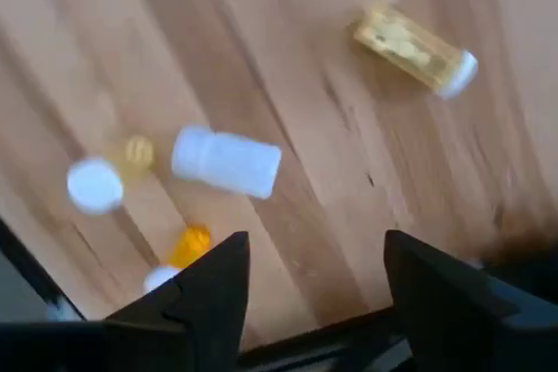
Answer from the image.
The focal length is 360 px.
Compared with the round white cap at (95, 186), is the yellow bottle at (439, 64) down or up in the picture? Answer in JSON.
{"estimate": "up"}
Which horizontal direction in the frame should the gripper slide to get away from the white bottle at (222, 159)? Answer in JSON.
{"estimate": "right"}
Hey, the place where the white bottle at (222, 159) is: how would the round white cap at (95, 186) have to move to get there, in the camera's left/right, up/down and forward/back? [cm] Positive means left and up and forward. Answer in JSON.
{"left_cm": -6.6, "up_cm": 1.4, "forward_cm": 0.0}
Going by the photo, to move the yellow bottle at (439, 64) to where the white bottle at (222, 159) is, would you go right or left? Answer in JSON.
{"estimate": "left"}
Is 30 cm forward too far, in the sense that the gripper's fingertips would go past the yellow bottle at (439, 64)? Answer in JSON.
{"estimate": true}
